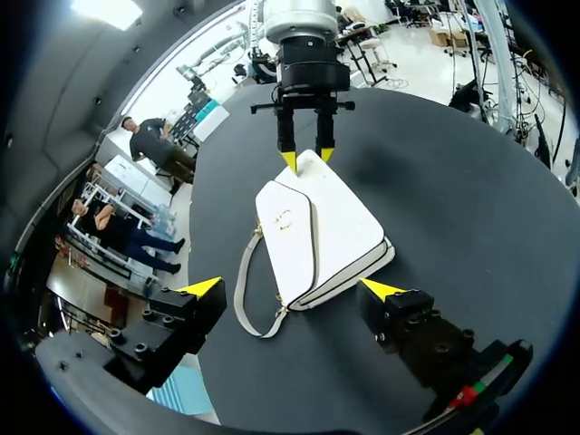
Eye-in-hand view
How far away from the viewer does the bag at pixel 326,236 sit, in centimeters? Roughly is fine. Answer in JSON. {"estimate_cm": 20}
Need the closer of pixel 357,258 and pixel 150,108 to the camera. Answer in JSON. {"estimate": "pixel 357,258"}
